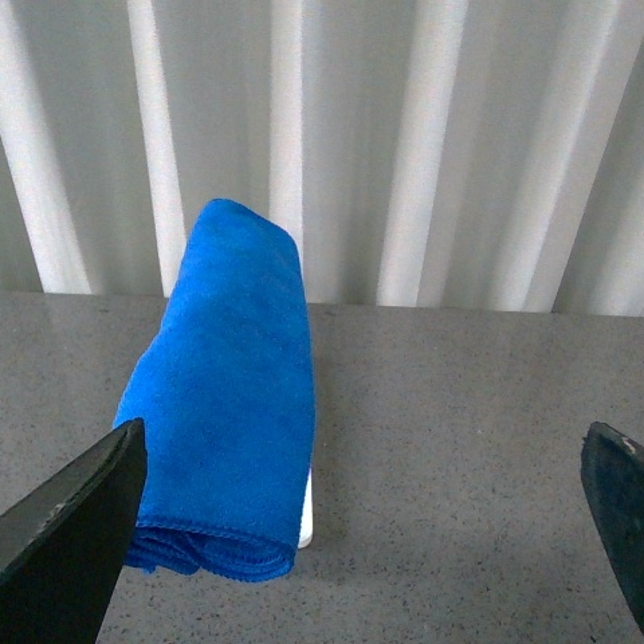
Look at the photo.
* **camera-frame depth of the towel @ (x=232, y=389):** 31.3 cm
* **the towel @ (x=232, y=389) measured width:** 11.6 cm
